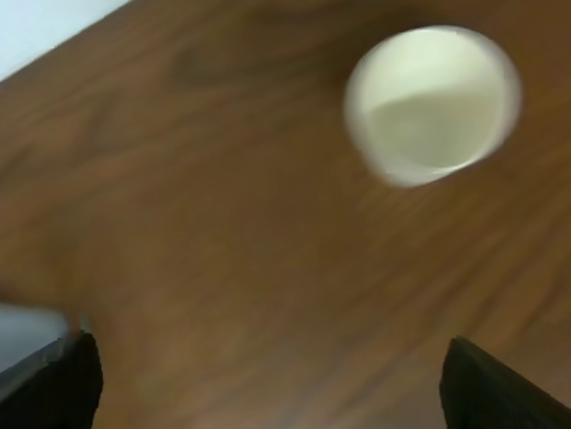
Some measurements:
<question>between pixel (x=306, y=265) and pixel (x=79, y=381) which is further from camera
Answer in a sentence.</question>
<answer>Of pixel (x=306, y=265) and pixel (x=79, y=381), the one sitting further away is pixel (x=306, y=265).</answer>
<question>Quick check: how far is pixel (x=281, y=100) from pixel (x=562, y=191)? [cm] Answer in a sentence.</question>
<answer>Measured in 3D, the distance from pixel (x=281, y=100) to pixel (x=562, y=191) is 19.2 centimeters.</answer>
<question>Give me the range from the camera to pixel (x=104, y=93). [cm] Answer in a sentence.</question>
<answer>Relative to the camera, pixel (x=104, y=93) sits at a depth of 36.4 centimeters.</answer>
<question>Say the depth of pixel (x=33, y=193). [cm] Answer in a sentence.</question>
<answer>Pixel (x=33, y=193) lies at roughly 36.1 centimeters from the camera.</answer>
